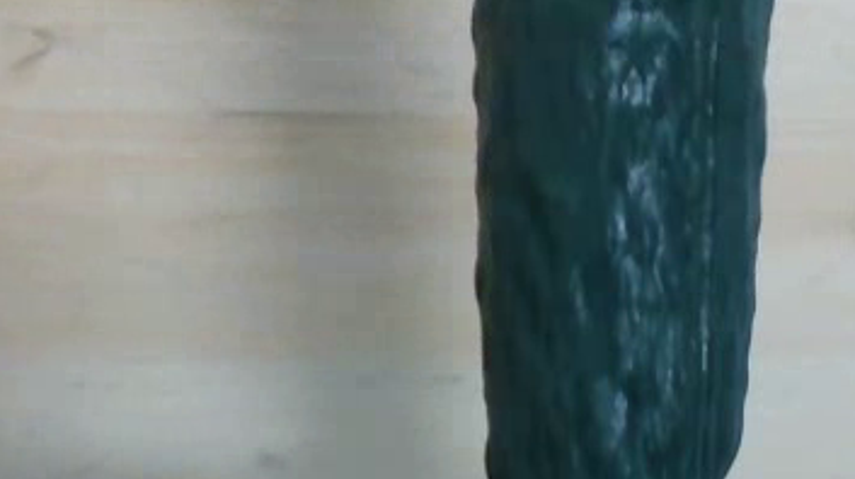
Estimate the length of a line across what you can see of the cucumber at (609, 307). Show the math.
Actual size: about 3.3 cm
Edges: (478, 301), (751, 315)
Size in pixels = sqrt((751 - 478)^2 + (315 - 301)^2) = 273 px
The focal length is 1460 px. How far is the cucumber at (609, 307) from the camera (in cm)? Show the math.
Distance from the camera = focal length * actual size / size in pixels = 1460 * 3.3 / 273 = 17.6 cm
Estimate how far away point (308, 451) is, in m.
0.275
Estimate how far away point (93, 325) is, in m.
0.272
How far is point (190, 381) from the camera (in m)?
0.273
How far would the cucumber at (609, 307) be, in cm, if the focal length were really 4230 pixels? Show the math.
Distance from the camera = focal length * actual size / size in pixels = 4230 * 3.3 / 273 = 51.1 cm
